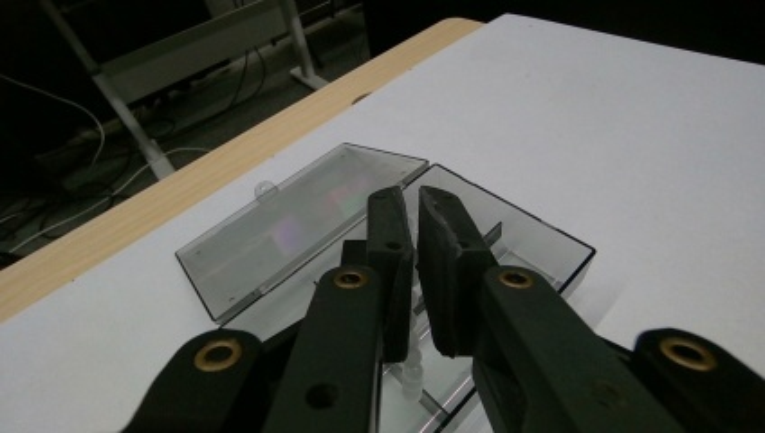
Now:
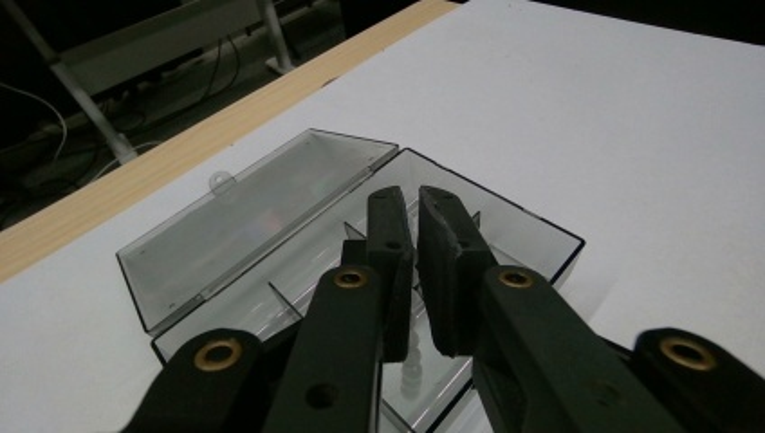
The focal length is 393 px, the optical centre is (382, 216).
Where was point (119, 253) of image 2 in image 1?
[178, 253]
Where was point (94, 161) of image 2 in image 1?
[128, 165]
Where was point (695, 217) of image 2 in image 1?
[701, 230]
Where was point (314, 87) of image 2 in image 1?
[346, 102]
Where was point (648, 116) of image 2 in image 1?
[661, 134]
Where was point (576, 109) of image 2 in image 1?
[592, 127]
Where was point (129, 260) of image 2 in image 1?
[187, 259]
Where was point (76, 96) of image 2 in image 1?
[114, 105]
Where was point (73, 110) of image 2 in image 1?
[108, 117]
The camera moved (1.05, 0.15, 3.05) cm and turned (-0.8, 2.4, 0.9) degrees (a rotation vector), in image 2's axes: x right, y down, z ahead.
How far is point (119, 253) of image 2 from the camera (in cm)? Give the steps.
In image 1: (178, 253)
Lens distortion: small
Without the rotation = (178, 253) rotated by (0.8, -2.4, -0.9) degrees = (157, 252)
Parallax in x = 157 - 119 = 38 px
Pixels from centre = 157 - 382 = -225 px
Depth = (focal length * move right - pixels from centre * move ahead) / parallax = (393 * 1.05 - (-225) * 3.05) / 38 = (412.65 - (-686.25)) / 38 = 1098.9 / 38 = 28.9 cm
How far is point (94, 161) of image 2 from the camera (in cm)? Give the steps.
In image 1: (128, 165)
Lens distortion: small
Without the rotation = (128, 165) rotated by (0.8, -2.4, -0.9) degrees = (103, 162)
Parallax in x = 103 - 94 = 9 px, too small to triangulate
Depth by eye ≈ 150.5 cm
